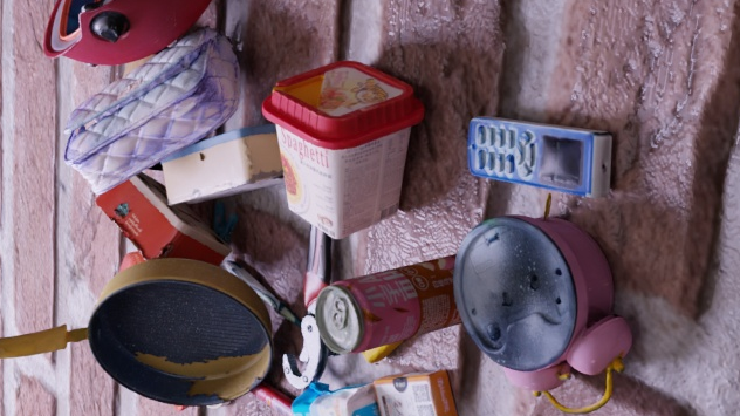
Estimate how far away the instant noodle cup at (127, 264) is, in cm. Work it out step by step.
Edges: (122, 256), (185, 410)
Actual size: about 19.6 cm
Size in pixels = sqrt((185 - 122)^2 + (410 - 256)^2) = 166 px
Focal length: about 1070 px
Depth = focal length * actual size / size in pixels = 1070 * 19.6 / 166 = 126.3 cm
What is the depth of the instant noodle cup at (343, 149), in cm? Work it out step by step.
Edges: (343, 60), (343, 238)
Actual size: about 15.7 cm
Size in pixels = 238 - 60 = 178 px
Depth = focal length * actual size / size in pixels = 1070 * 15.7 / 178 = 94.4 cm
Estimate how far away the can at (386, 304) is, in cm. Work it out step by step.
Edges: (317, 325), (453, 293)
Actual size: about 11.3 cm
Size in pixels = sqrt((453 - 317)^2 + (325 - 293)^2) = 140 px
Depth = focal length * actual size / size in pixels = 1070 * 11.3 / 140 = 86.4 cm
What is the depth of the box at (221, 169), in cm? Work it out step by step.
Edges: (164, 179), (279, 151)
Actual size: about 12.1 cm
Size in pixels = sqrt((279 - 164)^2 + (179 - 151)^2) = 118 px
Depth = focal length * actual size / size in pixels = 1070 * 12.1 / 118 = 109.7 cm
